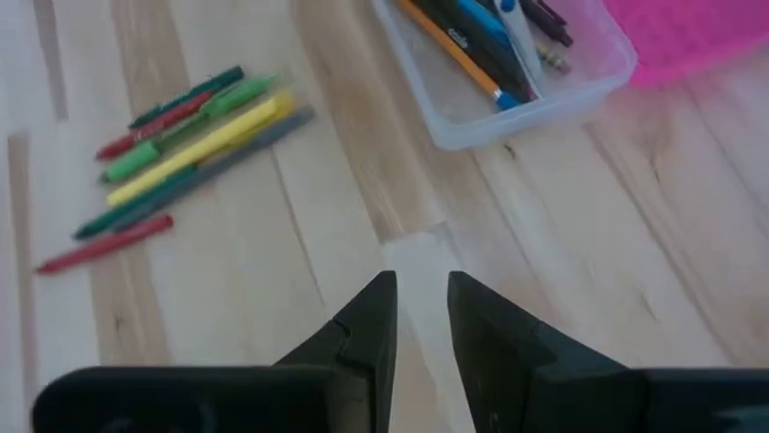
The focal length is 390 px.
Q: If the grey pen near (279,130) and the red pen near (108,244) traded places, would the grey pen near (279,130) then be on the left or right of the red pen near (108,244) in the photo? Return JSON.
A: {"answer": "left"}
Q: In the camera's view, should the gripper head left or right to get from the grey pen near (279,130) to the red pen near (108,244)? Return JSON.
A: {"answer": "left"}
